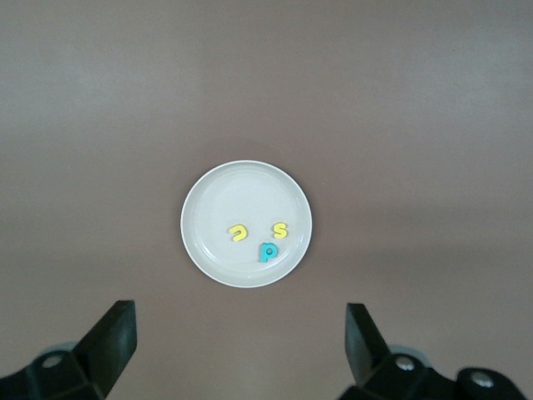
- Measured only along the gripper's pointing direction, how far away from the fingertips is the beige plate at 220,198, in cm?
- 39.0 cm
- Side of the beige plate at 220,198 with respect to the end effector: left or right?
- Left
